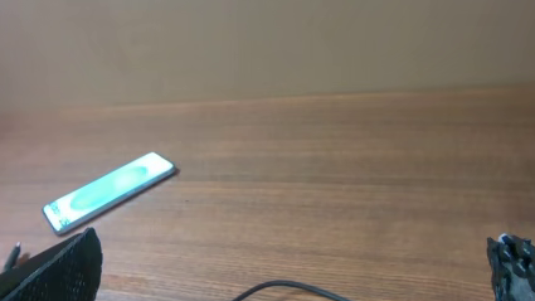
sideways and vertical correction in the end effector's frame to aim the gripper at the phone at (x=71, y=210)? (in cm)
25.5 centimetres to the left, then 22.4 centimetres down
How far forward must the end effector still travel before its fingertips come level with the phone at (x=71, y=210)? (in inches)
11.4 inches
